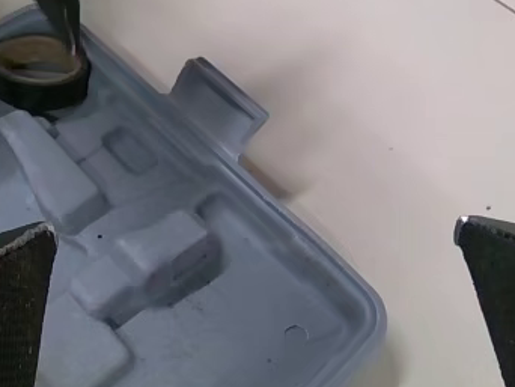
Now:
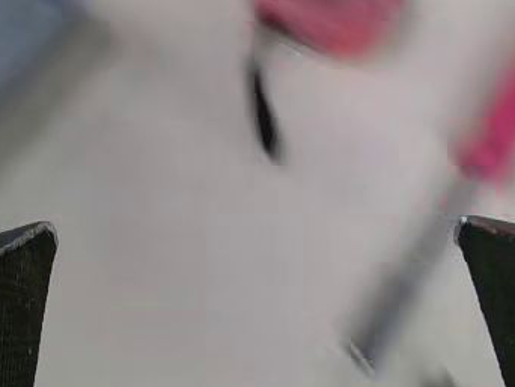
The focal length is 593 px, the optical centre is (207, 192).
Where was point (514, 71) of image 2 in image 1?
out of view
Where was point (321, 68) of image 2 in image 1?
out of view
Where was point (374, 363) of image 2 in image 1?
out of view
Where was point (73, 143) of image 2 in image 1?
out of view
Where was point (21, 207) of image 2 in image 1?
out of view
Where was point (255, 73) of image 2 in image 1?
out of view
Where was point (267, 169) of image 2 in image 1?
out of view
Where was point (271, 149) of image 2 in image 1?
out of view
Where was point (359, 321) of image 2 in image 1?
out of view
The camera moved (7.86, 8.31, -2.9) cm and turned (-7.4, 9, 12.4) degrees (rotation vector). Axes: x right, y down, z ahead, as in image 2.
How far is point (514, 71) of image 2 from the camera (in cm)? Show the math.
In image 1: out of view, so can't triangulate
Depth: about 24.5 cm
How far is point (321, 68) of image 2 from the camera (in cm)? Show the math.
In image 1: out of view, so can't triangulate
Depth: about 24.8 cm
